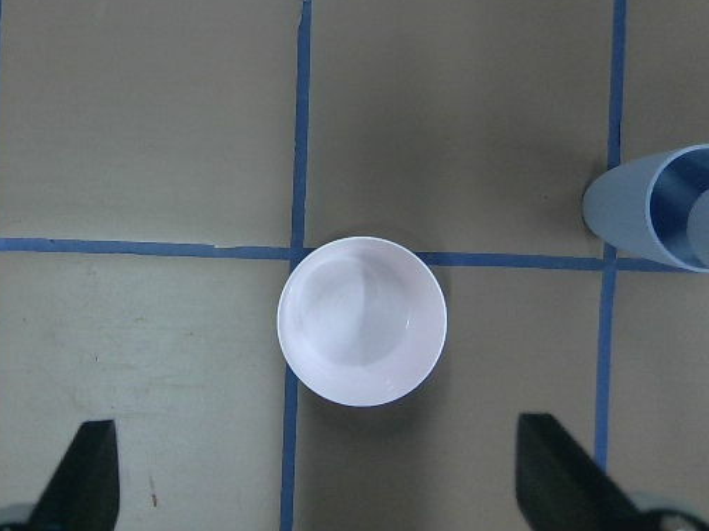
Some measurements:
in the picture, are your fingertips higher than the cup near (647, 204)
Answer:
No.
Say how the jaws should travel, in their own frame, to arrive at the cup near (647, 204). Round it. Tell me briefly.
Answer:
To get to the cup near (647, 204): 9 inches right, 1 inch up and 10 inches forward.
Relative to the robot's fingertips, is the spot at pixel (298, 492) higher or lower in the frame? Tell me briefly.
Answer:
The spot at pixel (298, 492) is lower in the frame.
